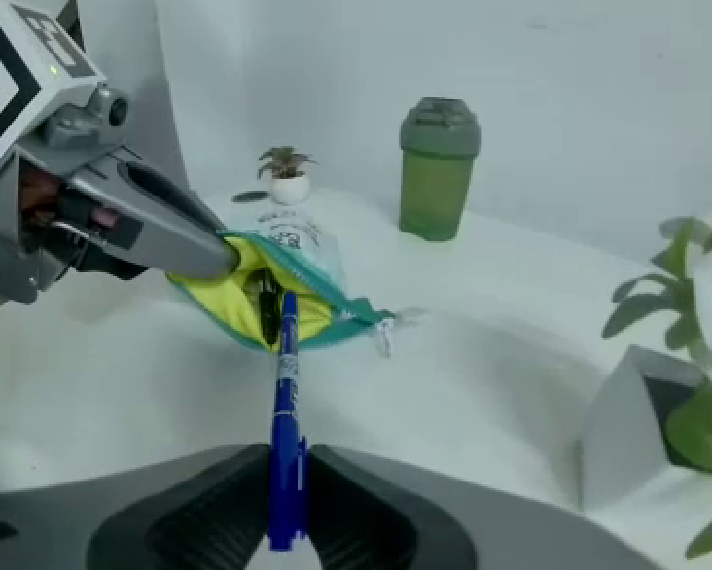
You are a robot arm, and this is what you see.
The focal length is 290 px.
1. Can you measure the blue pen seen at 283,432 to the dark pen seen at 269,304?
9.0 centimeters.
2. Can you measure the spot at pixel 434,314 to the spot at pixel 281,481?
18.3 centimeters.
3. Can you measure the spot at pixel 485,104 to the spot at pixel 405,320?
40.5 centimeters.
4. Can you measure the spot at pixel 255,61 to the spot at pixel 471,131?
52.2 centimeters.
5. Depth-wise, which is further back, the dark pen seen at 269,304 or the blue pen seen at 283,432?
The dark pen.
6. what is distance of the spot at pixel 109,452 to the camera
11.9 centimeters.
